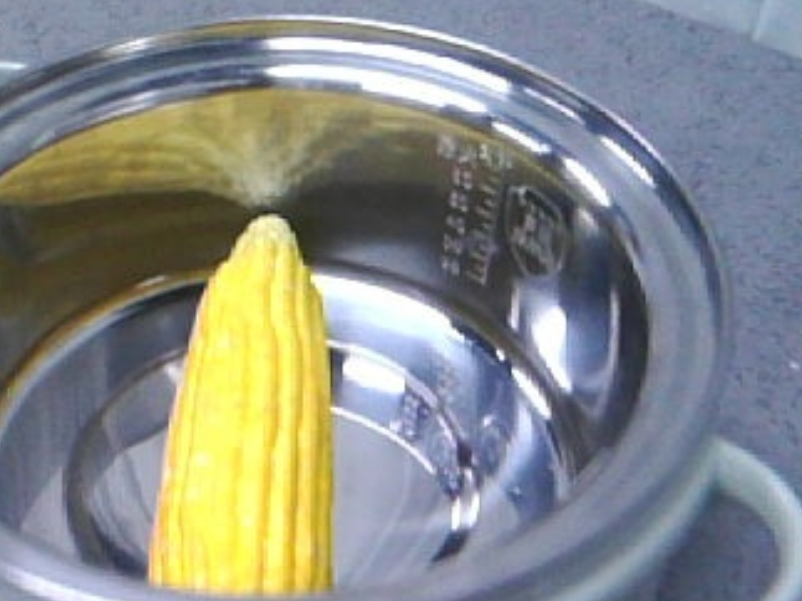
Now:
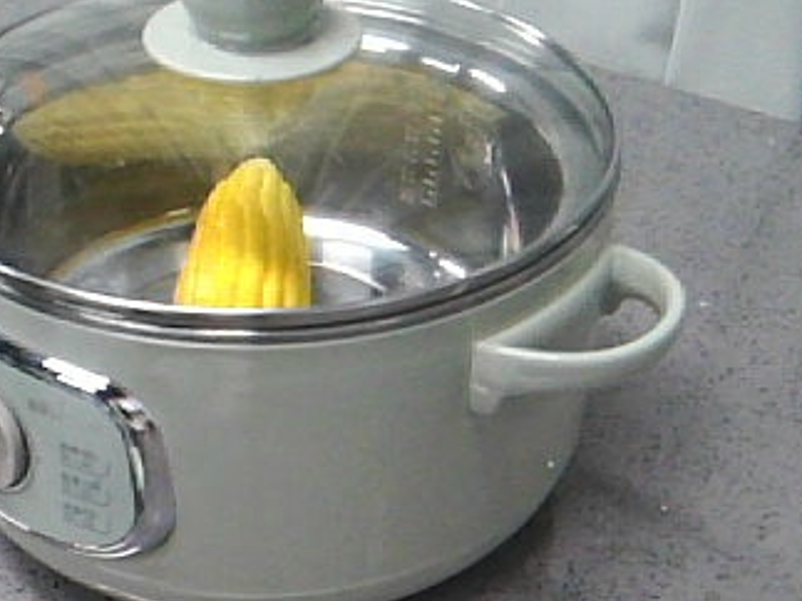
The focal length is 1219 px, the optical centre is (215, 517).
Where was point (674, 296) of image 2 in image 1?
[796, 534]
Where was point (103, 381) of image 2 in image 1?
out of view
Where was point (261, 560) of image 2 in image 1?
out of view
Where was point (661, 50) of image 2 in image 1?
out of view
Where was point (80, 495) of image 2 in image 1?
out of view
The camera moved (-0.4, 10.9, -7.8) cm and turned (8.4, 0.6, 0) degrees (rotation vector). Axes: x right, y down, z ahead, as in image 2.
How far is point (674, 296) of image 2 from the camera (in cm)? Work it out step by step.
In image 1: (796, 534)
Lens distortion: small
Corrected for the turn = (796, 534) rotated by (-8.4, -0.6, 0) degrees = (788, 714)
Disparity in y = 714 - 296 = 418 px
Pixels from centre = 714 - 517 = 197 px
Depth = (focal length × move down - pixels from centre × move ahead) / disparity = (1219 × 10.9 - 197 × (-7.8)) / 418 = (13287.1 - (-1536.6)) / 418 = 14823.7 / 418 = 35.5 cm
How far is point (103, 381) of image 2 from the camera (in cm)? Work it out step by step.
In image 1: out of view, so can't triangulate
Depth ≈ 34.3 cm
